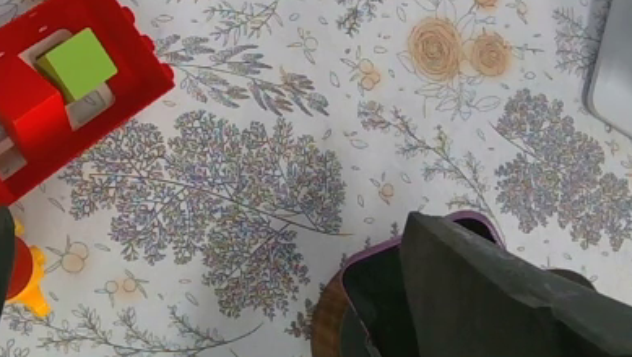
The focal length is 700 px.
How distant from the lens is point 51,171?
287mm

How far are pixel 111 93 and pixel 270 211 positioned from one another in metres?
0.105

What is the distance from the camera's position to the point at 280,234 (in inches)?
14.86

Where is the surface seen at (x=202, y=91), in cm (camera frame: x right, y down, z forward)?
(-6.0, -4.5, 36.0)

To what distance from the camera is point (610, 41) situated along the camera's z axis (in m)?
0.494

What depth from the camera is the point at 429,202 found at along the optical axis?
42.5 cm

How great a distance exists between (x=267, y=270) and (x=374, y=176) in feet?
0.277

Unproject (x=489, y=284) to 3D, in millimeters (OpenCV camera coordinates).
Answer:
(25, 16, 109)

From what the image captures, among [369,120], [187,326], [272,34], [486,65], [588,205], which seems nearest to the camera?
[187,326]

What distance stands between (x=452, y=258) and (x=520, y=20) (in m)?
0.376

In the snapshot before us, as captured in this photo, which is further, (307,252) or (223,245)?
(307,252)

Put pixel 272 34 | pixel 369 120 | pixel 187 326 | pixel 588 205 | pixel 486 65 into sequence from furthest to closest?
pixel 588 205
pixel 486 65
pixel 369 120
pixel 272 34
pixel 187 326

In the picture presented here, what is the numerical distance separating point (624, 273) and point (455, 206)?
0.143 metres

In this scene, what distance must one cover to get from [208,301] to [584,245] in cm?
25.9

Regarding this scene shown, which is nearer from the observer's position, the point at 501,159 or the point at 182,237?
the point at 182,237

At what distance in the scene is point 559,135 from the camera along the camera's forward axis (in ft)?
1.563

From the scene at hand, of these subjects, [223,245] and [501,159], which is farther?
[501,159]

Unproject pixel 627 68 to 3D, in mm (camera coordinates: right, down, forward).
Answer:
(207, -75, 498)

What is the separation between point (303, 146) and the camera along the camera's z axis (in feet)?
1.268

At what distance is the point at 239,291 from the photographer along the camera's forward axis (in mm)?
365

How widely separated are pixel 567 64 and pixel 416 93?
12.3 cm

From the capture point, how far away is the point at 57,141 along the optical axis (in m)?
0.307

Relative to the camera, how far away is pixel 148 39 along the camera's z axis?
313 millimetres
